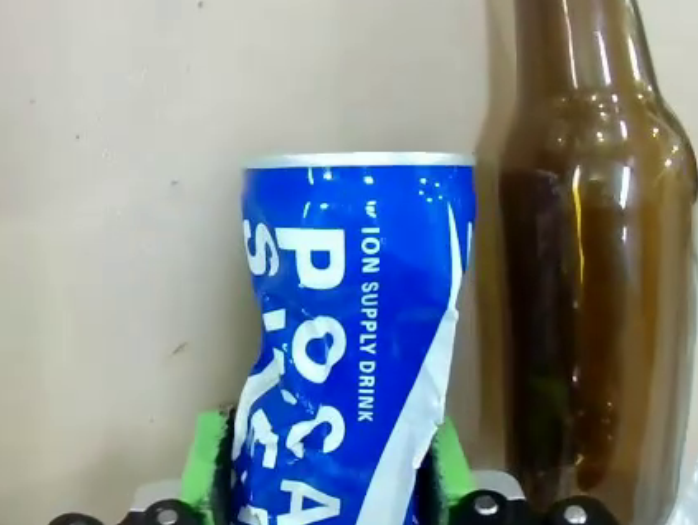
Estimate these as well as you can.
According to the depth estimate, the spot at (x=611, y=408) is 13.2 centimetres from the camera.
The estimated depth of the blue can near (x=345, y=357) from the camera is 10.7 centimetres.
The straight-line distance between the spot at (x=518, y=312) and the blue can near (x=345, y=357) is 5.7 centimetres.
